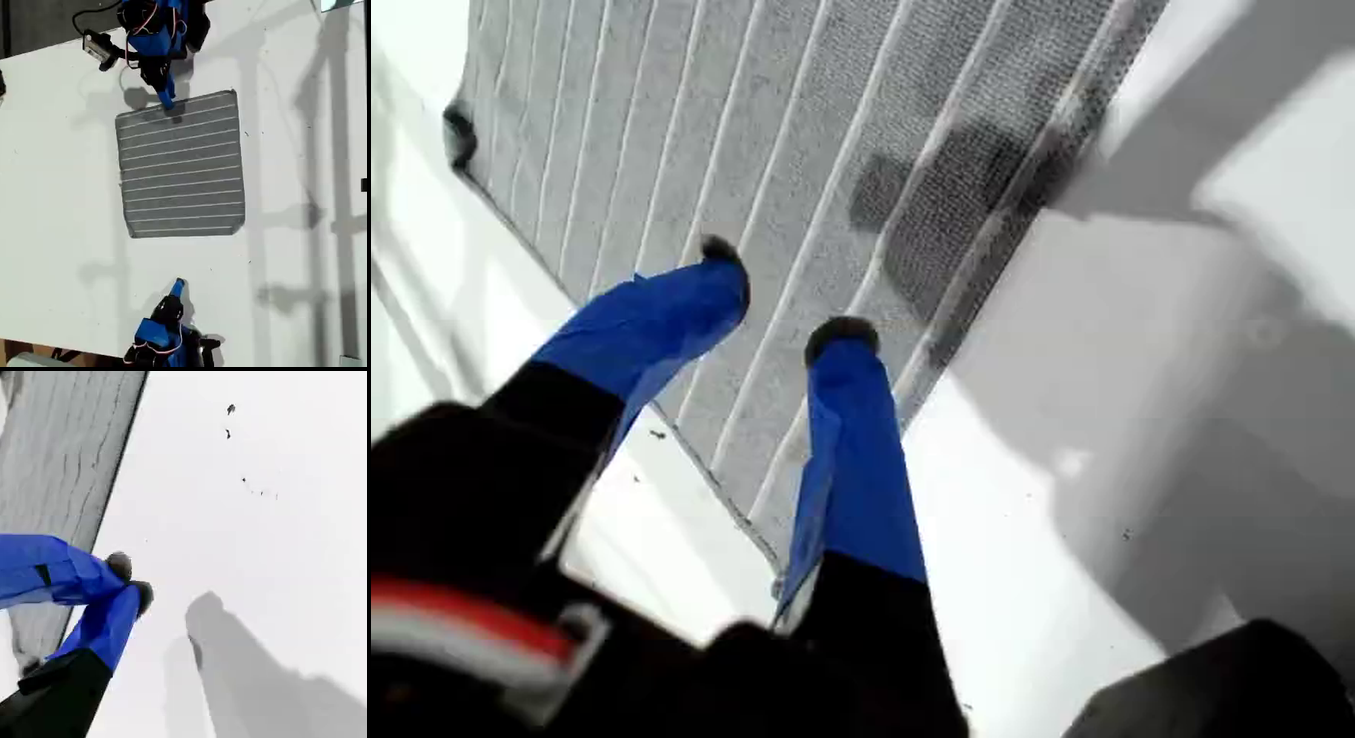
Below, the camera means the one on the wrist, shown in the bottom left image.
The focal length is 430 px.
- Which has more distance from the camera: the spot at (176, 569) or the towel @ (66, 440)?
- the towel @ (66, 440)
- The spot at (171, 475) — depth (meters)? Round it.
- 0.18 m
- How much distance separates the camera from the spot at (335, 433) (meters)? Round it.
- 0.12 m
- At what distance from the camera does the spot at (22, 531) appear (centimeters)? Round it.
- 36 cm
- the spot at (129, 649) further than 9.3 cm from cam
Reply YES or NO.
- YES
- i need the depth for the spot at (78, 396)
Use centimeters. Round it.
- 29 cm
